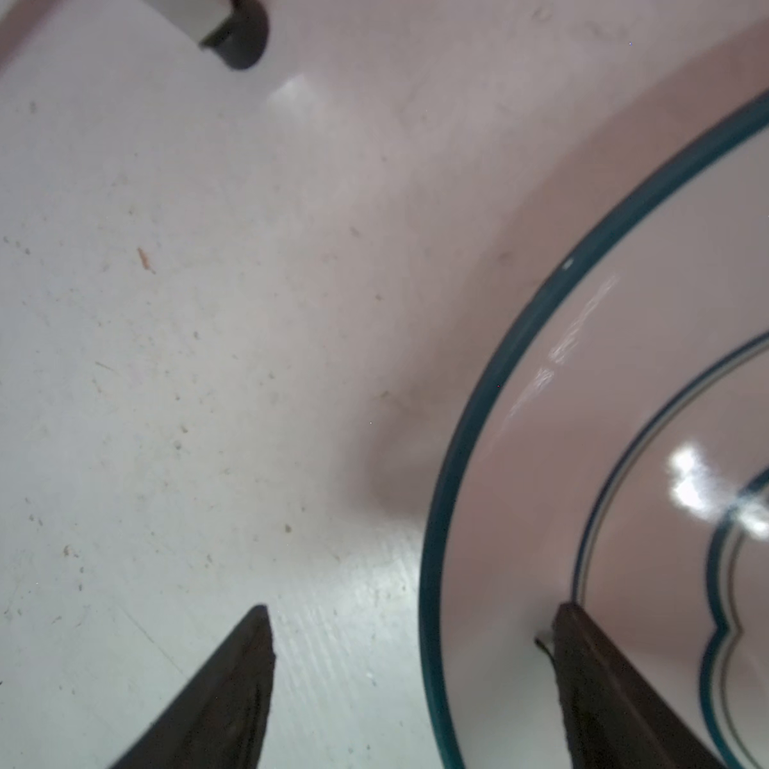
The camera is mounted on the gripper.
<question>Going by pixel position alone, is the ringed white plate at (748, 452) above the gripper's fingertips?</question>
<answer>yes</answer>
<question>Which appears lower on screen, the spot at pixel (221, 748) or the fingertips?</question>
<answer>the spot at pixel (221, 748)</answer>
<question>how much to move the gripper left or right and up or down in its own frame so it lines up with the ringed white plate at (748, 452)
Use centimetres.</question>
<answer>7.0 cm right / 3.7 cm up</answer>
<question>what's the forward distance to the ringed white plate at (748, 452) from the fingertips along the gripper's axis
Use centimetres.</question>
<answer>0.9 cm</answer>
